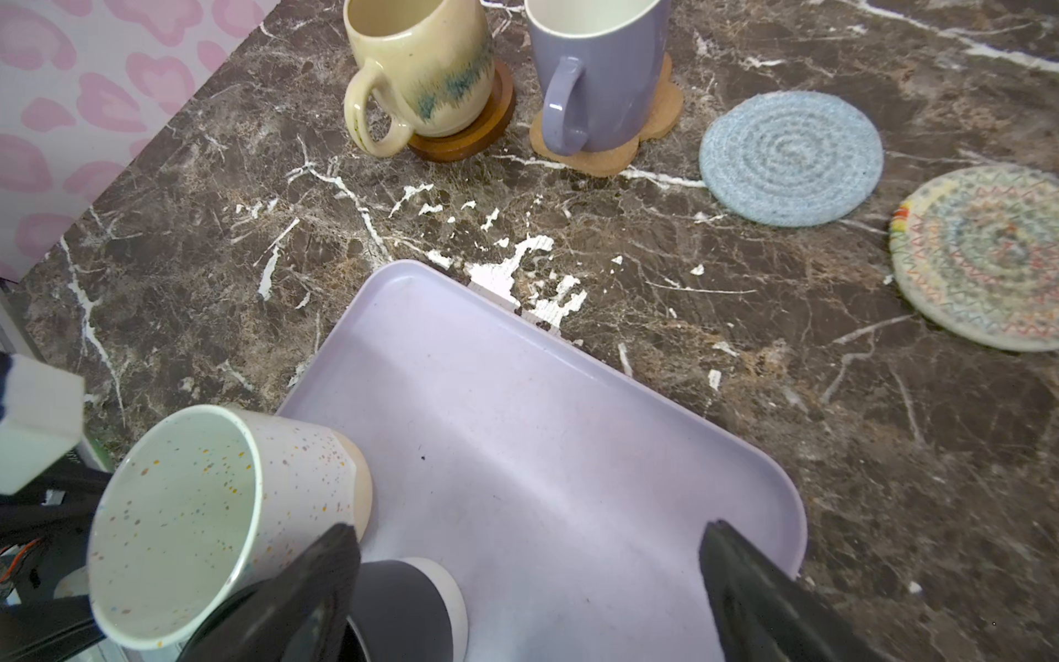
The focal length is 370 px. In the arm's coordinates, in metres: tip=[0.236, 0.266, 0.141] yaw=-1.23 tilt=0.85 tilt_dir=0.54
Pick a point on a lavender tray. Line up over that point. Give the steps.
Lavender tray: pixel (553, 481)
Going straight down, the gripper lands at: (572, 508)
Gap right in the picture ≈ -0.011 m
Gap up in the picture ≈ 0.013 m
Picture right, in the arm's axes = (cos(yaw), sin(yaw)) = (cos(-1.23), sin(-1.23)) = (0.334, -0.942)
Picture up, in the arm's axes = (-sin(yaw), cos(yaw)) = (0.942, 0.334)
Move = gap right × picture right + gap up × picture up = -0.011 × (0.334, -0.942) + 0.013 × (0.942, 0.334) = (0.009, 0.015) m
Target = tip + move = (0.236, 0.266) + (0.009, 0.015) = (0.245, 0.281) m
Distance to move = √(0.009² + 0.015²) = 0.017 m
Lined up to begin with (within 0.02 m)? 0.017 < 0.02, so yes
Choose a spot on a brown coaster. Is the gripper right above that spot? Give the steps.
Brown coaster: pixel (450, 148)
Going straight down, the gripper lands at: (572, 508)
Gap right in the picture ≈ -0.088 m
Gap up in the picture ≈ 0.258 m
Picture right, in the arm's axes = (cos(yaw), sin(yaw)) = (cos(-1.23), sin(-1.23)) = (0.334, -0.942)
Picture up, in the arm's axes = (-sin(yaw), cos(yaw)) = (0.942, 0.334)
Move = gap right × picture right + gap up × picture up = -0.088 × (0.334, -0.942) + 0.258 × (0.942, 0.334) = (0.214, 0.169) m
Target = tip + move = (0.236, 0.266) + (0.214, 0.169) = (0.450, 0.435) m
Distance to move = √(0.214² + 0.169²) = 0.273 m
Lined up (within 0.02 m)? 0.273 ≥ 0.02, so no
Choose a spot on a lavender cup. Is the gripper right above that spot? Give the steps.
Lavender cup: pixel (597, 39)
Going straight down, the gripper lands at: (572, 508)
Gap right in the picture ≈ 0.035 m
Gap up in the picture ≈ 0.226 m
Picture right, in the arm's axes = (cos(yaw), sin(yaw)) = (cos(-1.23), sin(-1.23)) = (0.334, -0.942)
Picture up, in the arm's axes = (-sin(yaw), cos(yaw)) = (0.942, 0.334)
Move = gap right × picture right + gap up × picture up = 0.035 × (0.334, -0.942) + 0.226 × (0.942, 0.334) = (0.225, 0.043) m
Target = tip + move = (0.236, 0.266) + (0.225, 0.043) = (0.461, 0.309) m
Distance to move = √(0.225² + 0.043²) = 0.229 m
Lined up (within 0.02 m)? 0.229 ≥ 0.02, so no
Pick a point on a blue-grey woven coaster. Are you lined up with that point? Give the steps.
Blue-grey woven coaster: pixel (792, 153)
Going straight down, the gripper lands at: (572, 508)
Gap right in the picture ≈ 0.159 m
Gap up in the picture ≈ 0.207 m
Picture right, in the arm's axes = (cos(yaw), sin(yaw)) = (cos(-1.23), sin(-1.23)) = (0.334, -0.942)
Picture up, in the arm's axes = (-sin(yaw), cos(yaw)) = (0.942, 0.334)
Move = gap right × picture right + gap up × picture up = 0.159 × (0.334, -0.942) + 0.207 × (0.942, 0.334) = (0.248, -0.081) m
Target = tip + move = (0.236, 0.266) + (0.248, -0.081) = (0.484, 0.185) m
Distance to move = √(0.248² + (-0.081)²) = 0.261 m
Lined up (within 0.02 m)? 0.261 ≥ 0.02, so no
